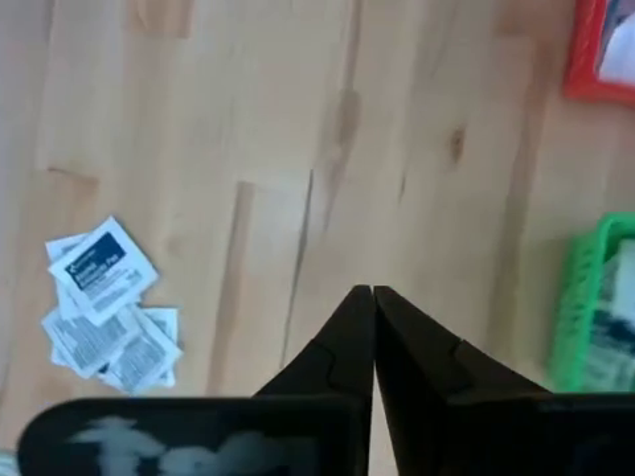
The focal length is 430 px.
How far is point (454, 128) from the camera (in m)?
0.26
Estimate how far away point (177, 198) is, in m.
0.27
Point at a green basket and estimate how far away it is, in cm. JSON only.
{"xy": [594, 246], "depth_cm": 20.9}
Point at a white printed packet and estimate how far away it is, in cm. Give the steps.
Location: (106, 273)
Edges: (73, 299), (136, 248)
Apparent span = √((136 - 73)² + (299 - 248)²) = 81 px
Real span ≈ 5.2 cm
Distance from the camera = focal length × real span / apparent span = 430 × 5.2 / 81 = 27.6 cm
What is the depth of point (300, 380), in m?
0.06
